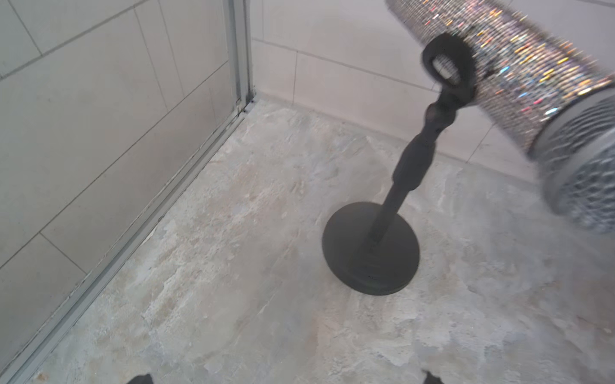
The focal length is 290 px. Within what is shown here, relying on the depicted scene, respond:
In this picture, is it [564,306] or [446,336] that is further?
[564,306]

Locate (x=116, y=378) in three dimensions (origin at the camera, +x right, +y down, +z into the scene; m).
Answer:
(-0.176, 0.160, 0.237)

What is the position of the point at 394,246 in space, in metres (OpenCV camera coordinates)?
(0.099, 0.061, 0.337)

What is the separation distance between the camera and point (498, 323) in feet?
1.011

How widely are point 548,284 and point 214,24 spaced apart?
0.494m

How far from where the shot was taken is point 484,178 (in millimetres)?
434

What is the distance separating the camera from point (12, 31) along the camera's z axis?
0.647 ft

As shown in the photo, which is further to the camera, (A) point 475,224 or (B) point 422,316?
(A) point 475,224

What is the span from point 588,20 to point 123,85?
507 mm

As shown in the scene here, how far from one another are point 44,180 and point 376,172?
383mm

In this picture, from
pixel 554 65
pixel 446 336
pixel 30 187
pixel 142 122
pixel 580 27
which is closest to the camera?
pixel 554 65

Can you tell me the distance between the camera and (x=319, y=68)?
477 mm

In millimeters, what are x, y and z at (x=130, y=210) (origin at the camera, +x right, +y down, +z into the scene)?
(-230, 23, 356)

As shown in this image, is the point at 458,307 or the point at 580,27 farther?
the point at 580,27

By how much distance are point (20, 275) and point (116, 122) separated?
17.1 centimetres

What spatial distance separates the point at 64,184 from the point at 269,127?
0.281 metres

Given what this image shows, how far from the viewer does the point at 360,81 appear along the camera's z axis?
0.467 meters

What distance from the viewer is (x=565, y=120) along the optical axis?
134mm

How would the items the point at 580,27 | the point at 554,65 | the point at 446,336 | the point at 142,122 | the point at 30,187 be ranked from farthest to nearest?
the point at 580,27
the point at 142,122
the point at 446,336
the point at 30,187
the point at 554,65

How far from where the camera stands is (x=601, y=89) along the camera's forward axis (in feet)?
0.429

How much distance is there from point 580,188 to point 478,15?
10.9cm

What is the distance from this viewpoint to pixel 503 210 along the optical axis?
15.86 inches

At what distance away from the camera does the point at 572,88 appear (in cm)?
13.8
